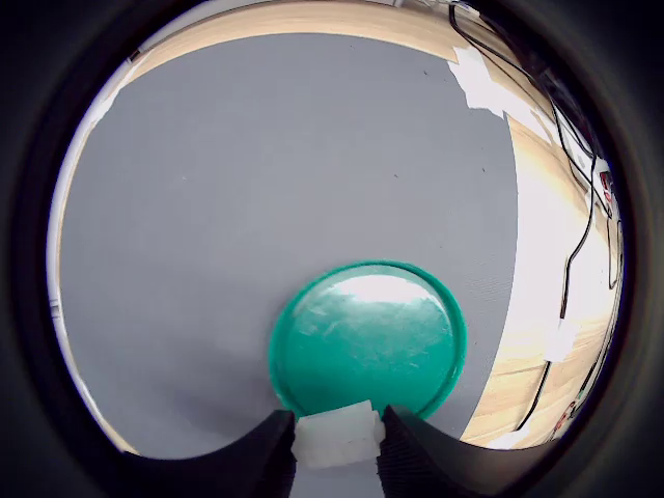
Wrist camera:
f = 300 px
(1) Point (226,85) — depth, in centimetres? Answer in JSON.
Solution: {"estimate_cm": 12.4}
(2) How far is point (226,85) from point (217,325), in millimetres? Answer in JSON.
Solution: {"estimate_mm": 129}
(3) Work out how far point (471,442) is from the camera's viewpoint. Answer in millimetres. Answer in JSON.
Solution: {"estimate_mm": 117}
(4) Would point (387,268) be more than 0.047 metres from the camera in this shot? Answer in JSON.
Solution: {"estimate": true}
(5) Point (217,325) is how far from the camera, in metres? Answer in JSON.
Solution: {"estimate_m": 0.118}
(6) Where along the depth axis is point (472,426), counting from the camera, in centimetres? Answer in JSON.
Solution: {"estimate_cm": 11.8}
